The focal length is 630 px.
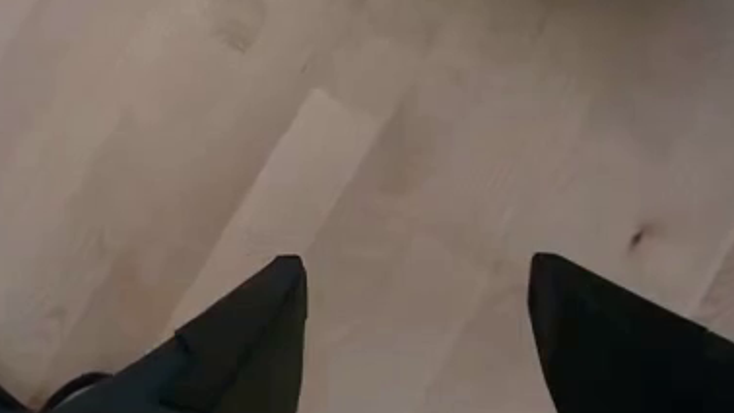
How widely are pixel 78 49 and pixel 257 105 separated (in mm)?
110

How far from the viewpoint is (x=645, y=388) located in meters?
0.07

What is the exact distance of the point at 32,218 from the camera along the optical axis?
341 millimetres

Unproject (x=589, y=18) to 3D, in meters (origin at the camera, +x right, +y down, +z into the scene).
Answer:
(0.111, -0.094, 0.310)

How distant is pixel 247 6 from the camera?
33.4 centimetres

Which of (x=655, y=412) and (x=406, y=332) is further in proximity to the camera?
(x=406, y=332)

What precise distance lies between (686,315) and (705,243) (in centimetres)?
3.5

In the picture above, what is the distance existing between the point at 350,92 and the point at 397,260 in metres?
0.09

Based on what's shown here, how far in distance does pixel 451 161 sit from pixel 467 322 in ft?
0.26

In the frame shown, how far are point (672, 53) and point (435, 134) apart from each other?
122 millimetres

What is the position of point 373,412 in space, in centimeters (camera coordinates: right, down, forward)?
(0.3, 9.9, 30.9)

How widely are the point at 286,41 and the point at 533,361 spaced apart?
204 mm

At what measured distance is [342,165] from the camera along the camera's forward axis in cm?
32.1

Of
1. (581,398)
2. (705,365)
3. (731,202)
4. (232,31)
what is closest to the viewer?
(705,365)

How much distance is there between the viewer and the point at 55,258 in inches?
13.29

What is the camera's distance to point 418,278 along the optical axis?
1.021ft

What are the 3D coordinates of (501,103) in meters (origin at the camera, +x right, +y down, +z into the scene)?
(0.067, -0.051, 0.312)

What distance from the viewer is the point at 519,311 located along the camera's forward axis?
0.30 m

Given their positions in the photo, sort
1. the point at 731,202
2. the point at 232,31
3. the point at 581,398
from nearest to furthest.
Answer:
the point at 581,398, the point at 731,202, the point at 232,31

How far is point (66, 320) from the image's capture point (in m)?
0.33

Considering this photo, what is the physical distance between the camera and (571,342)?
9.1 centimetres

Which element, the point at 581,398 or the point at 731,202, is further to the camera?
the point at 731,202

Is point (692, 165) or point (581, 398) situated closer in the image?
point (581, 398)
